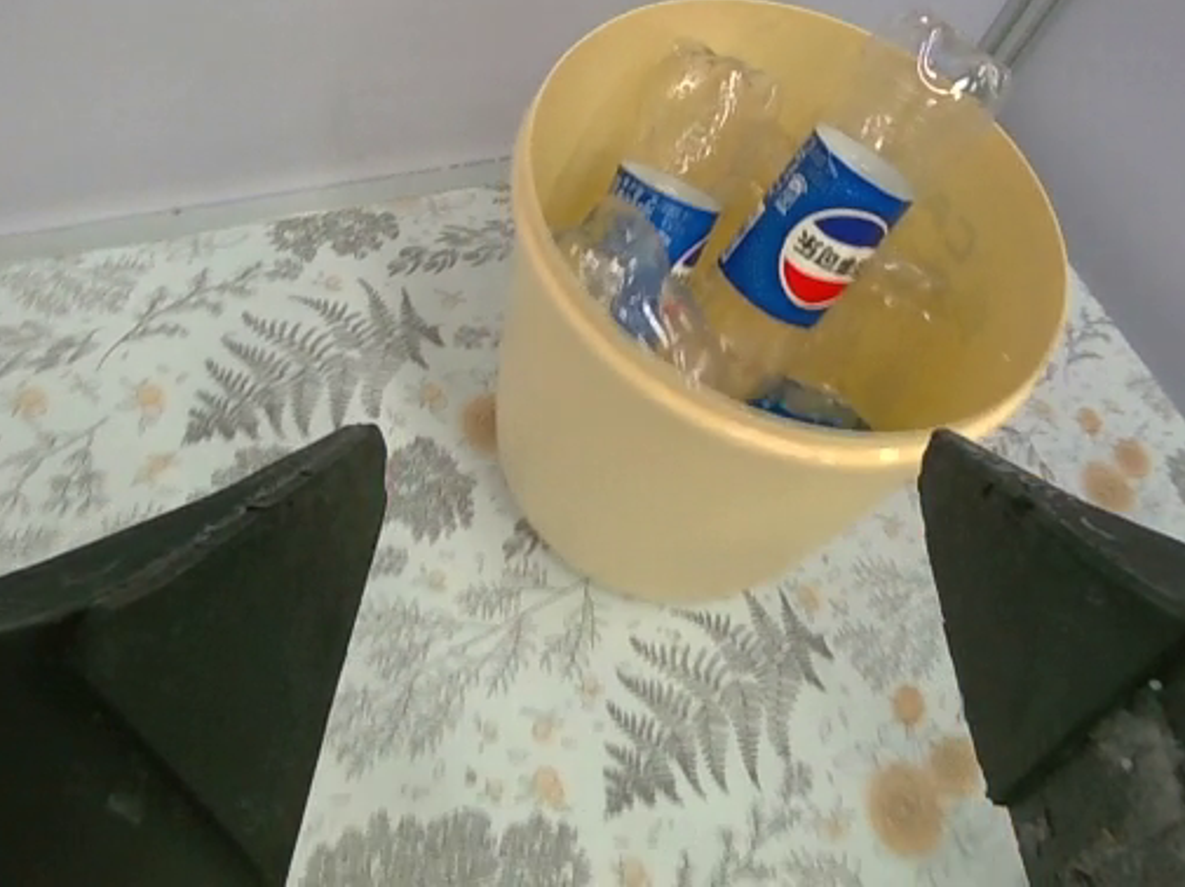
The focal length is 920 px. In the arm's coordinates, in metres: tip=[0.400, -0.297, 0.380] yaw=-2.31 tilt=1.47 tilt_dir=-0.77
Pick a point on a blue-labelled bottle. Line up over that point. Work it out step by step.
Blue-labelled bottle: at (923, 83)
Going straight down, the gripper lands at: (464, 786)
Error right in the picture ~ 0.143 m
Error up in the picture ~ 0.243 m
Picture right, in the arm's axes = (cos(yaw), sin(yaw)) = (cos(-2.31), sin(-2.31)) = (-0.674, -0.739)
Picture up, in the arm's axes = (-sin(yaw), cos(yaw)) = (0.739, -0.674)
Move = error right * picture right + error up * picture up = 0.143 * (-0.674, -0.739) + 0.243 * (0.739, -0.674) = (0.083, -0.269) m
Goal = tip + move = (0.400, -0.297) + (0.083, -0.269) = (0.483, -0.566) m
Distance to move = sqrt(0.083**2 + (-0.269)**2) = 0.282 m
Lined up before the move (within 0.02 m)? 0.282 >= 0.02, so no
